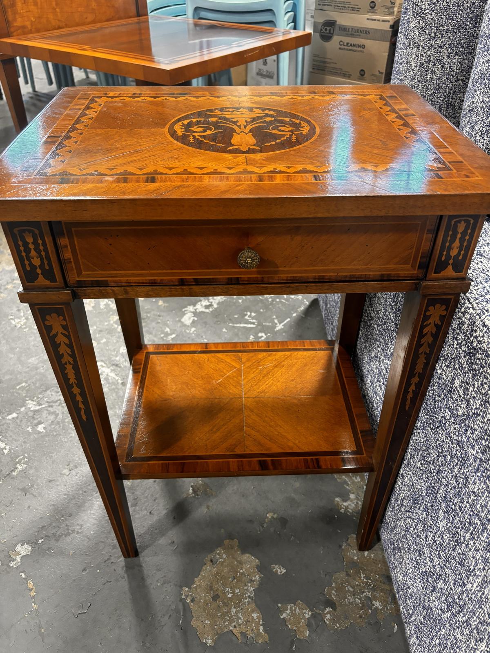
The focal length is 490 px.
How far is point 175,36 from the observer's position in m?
1.76

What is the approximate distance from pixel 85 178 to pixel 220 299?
1.15 metres

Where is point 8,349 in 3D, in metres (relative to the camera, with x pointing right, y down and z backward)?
(-0.73, 0.07, -1.50)

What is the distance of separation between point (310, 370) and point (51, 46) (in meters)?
1.40

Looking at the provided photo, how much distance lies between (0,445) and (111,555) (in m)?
0.44

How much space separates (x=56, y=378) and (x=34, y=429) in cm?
65

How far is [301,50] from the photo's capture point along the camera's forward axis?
2314mm

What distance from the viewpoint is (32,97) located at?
3.49 meters

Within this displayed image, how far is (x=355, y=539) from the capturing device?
40.3 inches

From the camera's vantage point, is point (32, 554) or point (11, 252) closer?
point (11, 252)

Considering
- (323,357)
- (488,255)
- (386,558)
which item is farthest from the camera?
(323,357)

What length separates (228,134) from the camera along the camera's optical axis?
0.71 metres

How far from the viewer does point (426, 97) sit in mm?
1041

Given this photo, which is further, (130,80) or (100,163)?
(130,80)

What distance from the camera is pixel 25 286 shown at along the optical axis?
615 millimetres

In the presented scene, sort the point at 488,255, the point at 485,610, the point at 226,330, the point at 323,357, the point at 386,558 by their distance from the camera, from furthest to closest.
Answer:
the point at 226,330
the point at 323,357
the point at 386,558
the point at 488,255
the point at 485,610

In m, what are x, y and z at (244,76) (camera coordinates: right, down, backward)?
(0.00, -1.54, -3.01)

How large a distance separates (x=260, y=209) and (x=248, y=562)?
0.75 metres

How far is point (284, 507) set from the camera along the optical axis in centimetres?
109

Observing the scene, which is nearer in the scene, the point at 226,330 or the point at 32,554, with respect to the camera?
the point at 32,554

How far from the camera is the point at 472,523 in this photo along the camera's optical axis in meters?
0.63

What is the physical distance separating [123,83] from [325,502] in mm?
2499

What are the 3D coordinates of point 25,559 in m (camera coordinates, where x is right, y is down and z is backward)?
(-0.44, 0.47, -0.99)
